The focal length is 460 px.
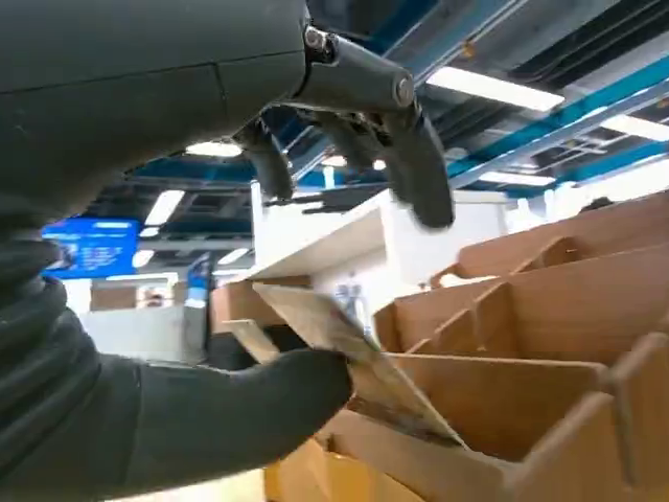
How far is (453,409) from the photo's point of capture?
0.144 m

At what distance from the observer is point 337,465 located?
0.158 m

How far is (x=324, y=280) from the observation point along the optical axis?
1049 millimetres

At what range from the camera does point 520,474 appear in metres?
0.079

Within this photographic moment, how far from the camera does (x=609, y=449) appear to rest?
87mm

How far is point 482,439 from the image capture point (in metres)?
0.132

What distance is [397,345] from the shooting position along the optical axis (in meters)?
0.283
